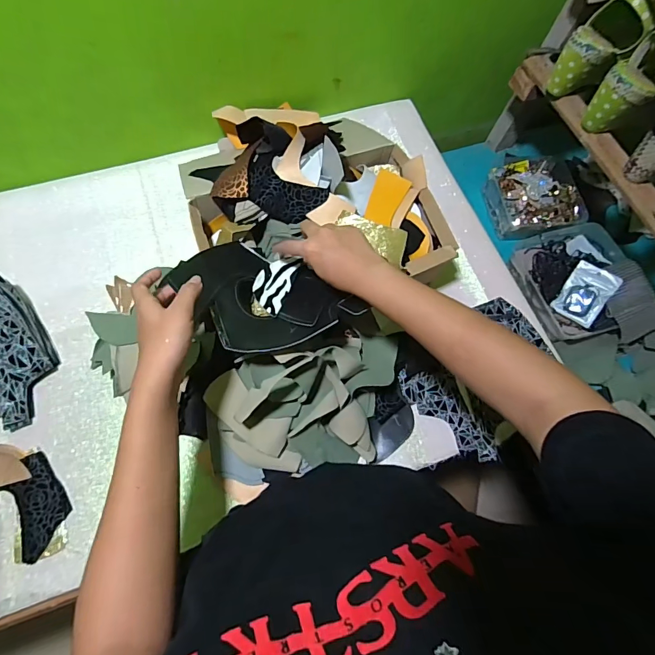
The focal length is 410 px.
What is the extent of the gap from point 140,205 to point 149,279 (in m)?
0.296

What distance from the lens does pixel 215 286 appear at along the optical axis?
49.7 cm

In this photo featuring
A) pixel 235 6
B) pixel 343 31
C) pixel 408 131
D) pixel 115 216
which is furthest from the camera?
pixel 408 131

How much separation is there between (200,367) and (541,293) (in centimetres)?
58.4

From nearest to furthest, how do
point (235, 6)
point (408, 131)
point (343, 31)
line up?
point (235, 6), point (343, 31), point (408, 131)

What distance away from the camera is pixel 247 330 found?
18.57 inches

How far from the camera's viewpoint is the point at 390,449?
1.843 feet

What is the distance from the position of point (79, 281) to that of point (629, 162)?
80.7cm

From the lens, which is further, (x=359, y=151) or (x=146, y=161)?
(x=146, y=161)

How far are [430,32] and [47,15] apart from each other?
21.58 inches

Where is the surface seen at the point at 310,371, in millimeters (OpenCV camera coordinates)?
(-20, 48, 477)

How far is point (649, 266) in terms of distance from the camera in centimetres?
83.7

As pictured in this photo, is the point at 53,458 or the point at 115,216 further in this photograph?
the point at 115,216

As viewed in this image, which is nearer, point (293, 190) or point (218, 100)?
point (293, 190)

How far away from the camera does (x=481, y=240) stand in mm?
668

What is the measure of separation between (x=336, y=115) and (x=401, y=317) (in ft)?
1.585

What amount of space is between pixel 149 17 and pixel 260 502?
595mm

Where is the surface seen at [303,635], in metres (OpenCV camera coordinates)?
(-0.012, 0.139, 0.199)

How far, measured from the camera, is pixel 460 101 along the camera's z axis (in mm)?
833

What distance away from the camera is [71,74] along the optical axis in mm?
526

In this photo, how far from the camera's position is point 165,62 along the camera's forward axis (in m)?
0.554

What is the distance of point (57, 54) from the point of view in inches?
19.62

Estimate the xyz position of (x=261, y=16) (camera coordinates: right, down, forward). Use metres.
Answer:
(-0.090, -0.431, 0.532)
